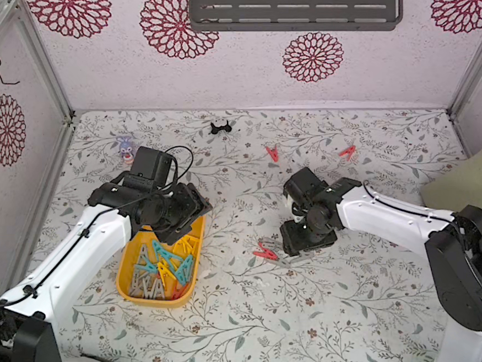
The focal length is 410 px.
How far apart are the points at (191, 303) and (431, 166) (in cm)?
72.4
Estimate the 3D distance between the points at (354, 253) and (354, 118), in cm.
43.9
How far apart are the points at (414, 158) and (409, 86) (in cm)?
23.4
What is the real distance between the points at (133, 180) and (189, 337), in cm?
38.5
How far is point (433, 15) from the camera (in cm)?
105.8
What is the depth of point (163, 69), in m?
1.18
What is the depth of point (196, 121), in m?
1.23
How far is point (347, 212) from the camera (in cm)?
65.2
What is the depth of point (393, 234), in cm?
58.7
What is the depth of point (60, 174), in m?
1.11
